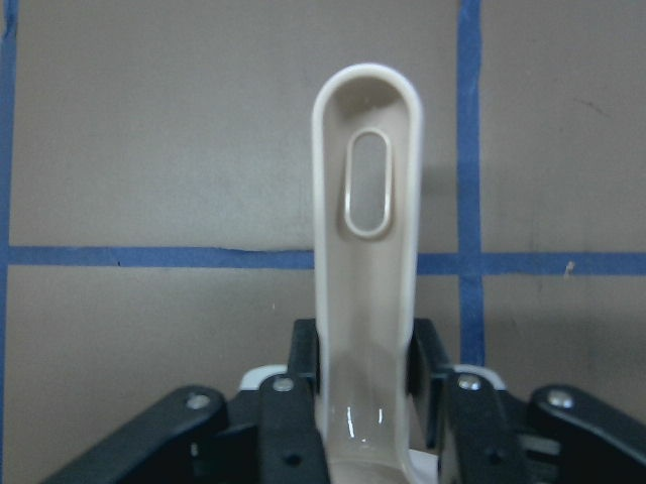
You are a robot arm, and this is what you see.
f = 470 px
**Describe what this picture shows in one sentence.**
A black gripper is around a pale, off-white handle with an oval hole near its end, above a greyish surface marked with crossing lines of blue tape.

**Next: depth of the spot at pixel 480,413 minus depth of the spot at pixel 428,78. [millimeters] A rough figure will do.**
-122 millimetres

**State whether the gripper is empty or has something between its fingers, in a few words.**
Something between its fingers

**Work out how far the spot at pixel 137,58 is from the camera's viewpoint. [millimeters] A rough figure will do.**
237 millimetres

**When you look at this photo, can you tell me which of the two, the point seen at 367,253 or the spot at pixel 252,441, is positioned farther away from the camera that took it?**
the point seen at 367,253

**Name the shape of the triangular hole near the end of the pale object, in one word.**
Oval

